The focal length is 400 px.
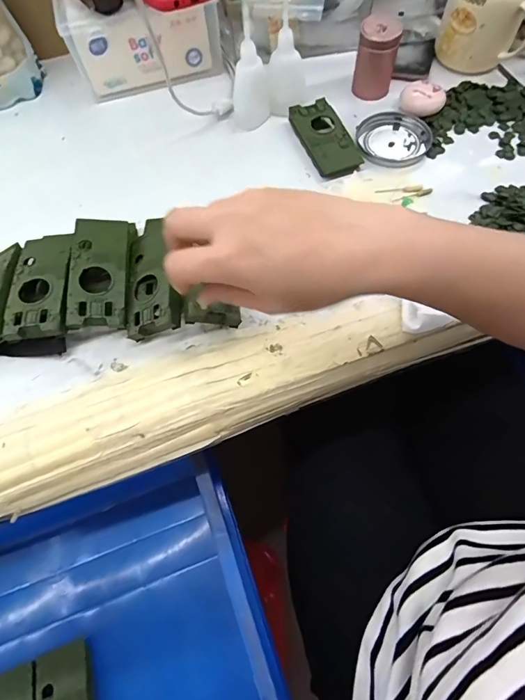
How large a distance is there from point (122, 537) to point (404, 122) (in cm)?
55.7

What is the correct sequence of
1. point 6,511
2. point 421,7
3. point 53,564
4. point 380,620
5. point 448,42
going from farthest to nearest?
point 421,7 → point 448,42 → point 53,564 → point 380,620 → point 6,511

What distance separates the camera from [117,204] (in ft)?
1.716

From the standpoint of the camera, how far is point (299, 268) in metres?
0.208

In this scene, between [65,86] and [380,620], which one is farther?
[65,86]

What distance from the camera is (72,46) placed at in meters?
0.448

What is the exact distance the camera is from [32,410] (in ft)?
1.056

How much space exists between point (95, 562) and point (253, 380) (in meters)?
0.277

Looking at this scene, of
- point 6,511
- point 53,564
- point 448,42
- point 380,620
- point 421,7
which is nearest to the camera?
point 6,511

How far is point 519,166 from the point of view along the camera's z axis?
1.359ft

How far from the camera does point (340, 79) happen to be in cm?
48.4

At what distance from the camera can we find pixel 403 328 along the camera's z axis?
33.4cm

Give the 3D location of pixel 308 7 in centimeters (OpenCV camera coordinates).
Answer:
(5.1, -37.9, 43.7)

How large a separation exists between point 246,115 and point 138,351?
0.310 meters

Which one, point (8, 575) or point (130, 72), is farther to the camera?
point (130, 72)

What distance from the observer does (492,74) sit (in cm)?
48.5

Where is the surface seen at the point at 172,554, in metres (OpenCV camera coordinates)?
(-0.094, 0.214, 0.414)

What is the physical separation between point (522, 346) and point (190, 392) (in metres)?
0.246

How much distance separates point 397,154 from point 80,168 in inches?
15.72

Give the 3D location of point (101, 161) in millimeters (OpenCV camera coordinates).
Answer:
(-213, -249, 521)

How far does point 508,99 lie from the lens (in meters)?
0.455

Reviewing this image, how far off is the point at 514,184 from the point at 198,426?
0.395 meters

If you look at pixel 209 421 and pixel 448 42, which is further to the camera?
pixel 448 42
